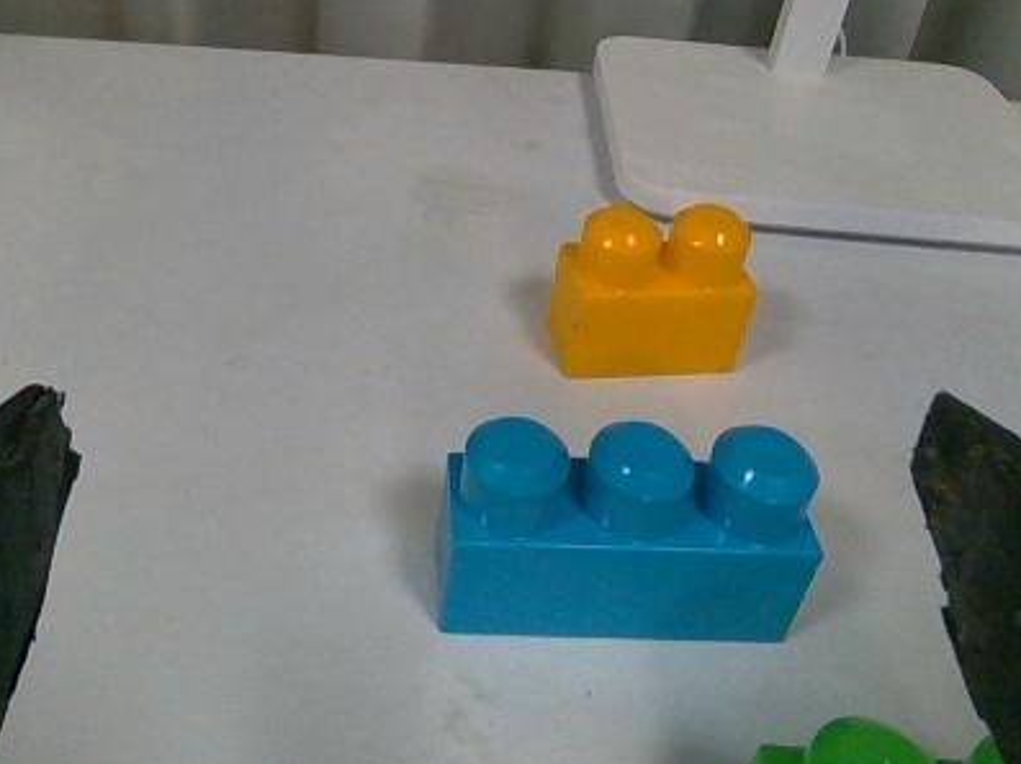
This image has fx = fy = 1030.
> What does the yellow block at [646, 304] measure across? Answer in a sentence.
The yellow block at [646, 304] has a width of 2.7 inches.
